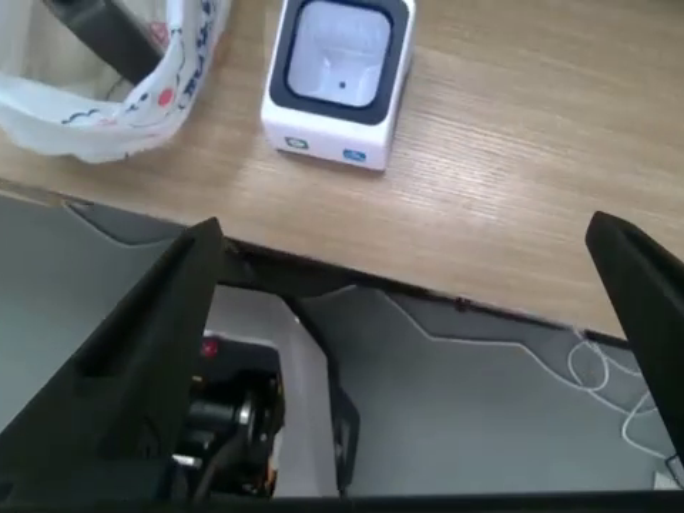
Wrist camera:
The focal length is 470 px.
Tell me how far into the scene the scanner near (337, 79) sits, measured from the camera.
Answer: 0.325 m
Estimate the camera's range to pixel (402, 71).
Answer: 0.328 m
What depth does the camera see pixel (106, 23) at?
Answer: 0.317 m
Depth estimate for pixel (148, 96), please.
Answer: 0.300 m
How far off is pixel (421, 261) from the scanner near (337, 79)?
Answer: 0.149 m
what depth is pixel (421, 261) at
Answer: 0.366 m
